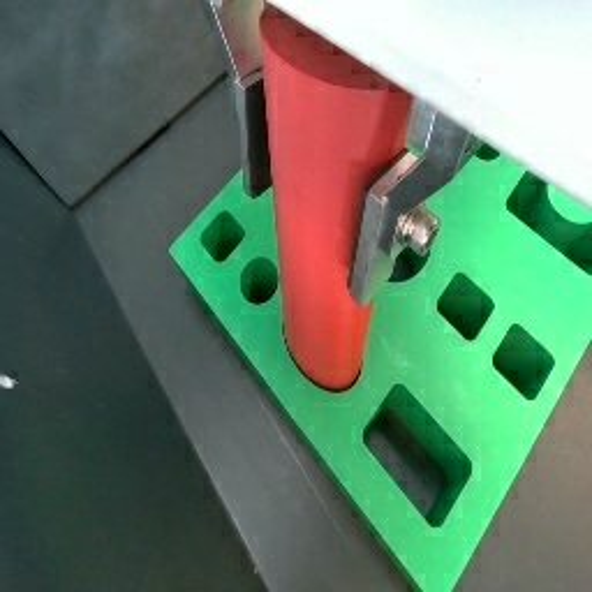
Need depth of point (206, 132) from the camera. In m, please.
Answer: ~0.362 m
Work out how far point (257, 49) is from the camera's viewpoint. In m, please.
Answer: ~0.137 m
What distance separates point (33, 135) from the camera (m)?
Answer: ~0.322 m
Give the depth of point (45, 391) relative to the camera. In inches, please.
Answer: ~7.3 in
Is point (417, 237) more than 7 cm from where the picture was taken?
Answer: yes
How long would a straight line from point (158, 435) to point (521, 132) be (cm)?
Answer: ~23.5 cm
